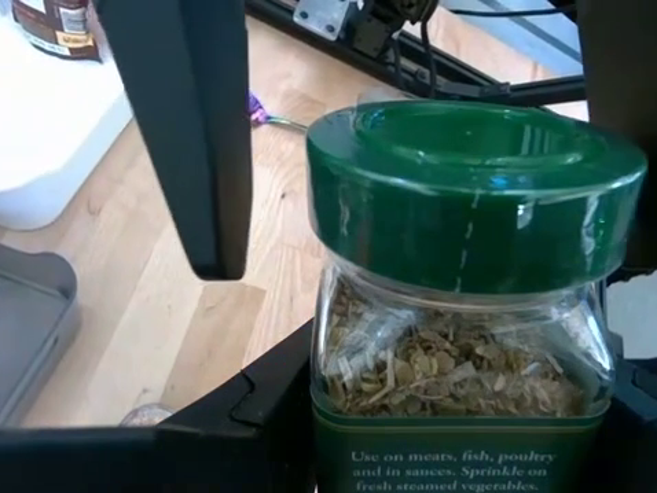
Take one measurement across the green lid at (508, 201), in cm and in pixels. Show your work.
True size ~ 3.9 cm
Endpoints: (311, 181), (632, 214)
Size in the image = sqrt((632 - 311)**2 + (214 - 181)**2) = 323 px
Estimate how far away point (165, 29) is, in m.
0.055
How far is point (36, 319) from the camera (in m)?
0.304
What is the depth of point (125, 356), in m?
0.318
